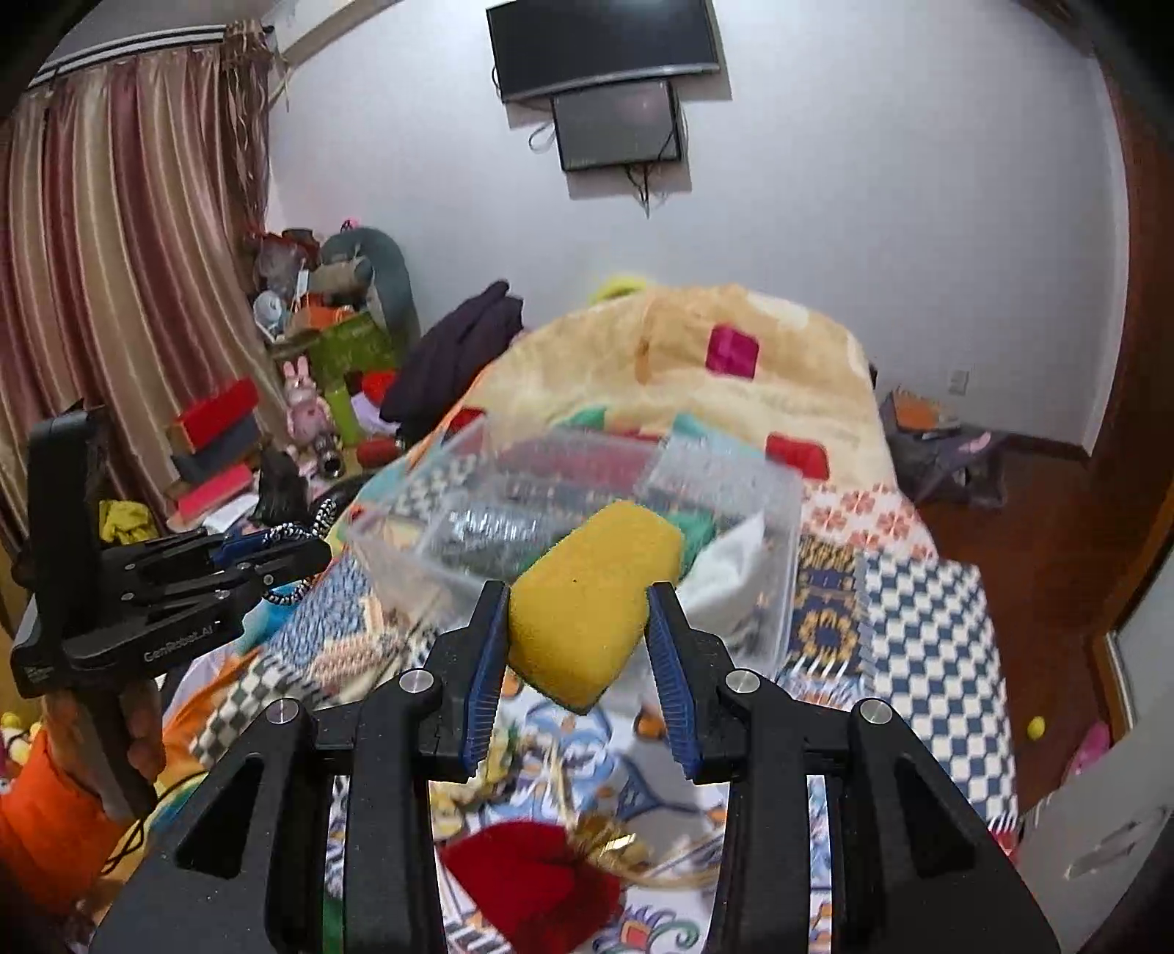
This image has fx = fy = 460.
(1) Camera-to-heaped fleece blanket range? In centimeters, please.
Solution: 68.4 centimeters
(2) Determine whether the patchwork quilt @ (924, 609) or the yellow sponge is closer to the camera.
Solution: The yellow sponge
(3) how wide is the yellow sponge, more than 2 centimeters?
Solution: Yep
